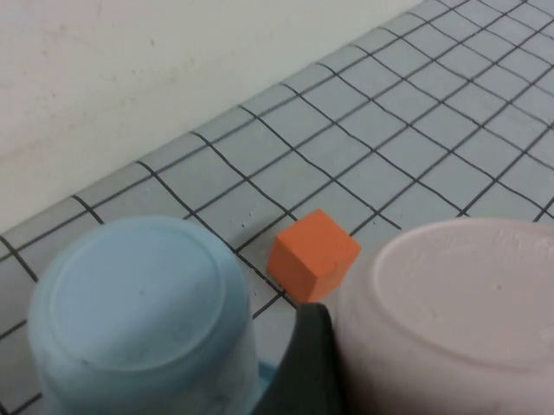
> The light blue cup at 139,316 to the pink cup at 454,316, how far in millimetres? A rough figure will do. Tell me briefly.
Looks like 98mm.
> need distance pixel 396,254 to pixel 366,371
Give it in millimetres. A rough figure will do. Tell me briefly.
About 24mm apart.
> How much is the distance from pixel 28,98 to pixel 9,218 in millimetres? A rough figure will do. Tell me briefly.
About 98mm.
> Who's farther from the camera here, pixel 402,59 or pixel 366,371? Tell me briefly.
My answer is pixel 402,59.
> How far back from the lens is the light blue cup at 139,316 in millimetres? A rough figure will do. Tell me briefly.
About 156mm from the camera.
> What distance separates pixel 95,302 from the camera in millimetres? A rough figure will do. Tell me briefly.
About 157mm.
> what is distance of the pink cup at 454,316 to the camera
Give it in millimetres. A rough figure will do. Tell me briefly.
The pink cup at 454,316 sits about 90mm away.
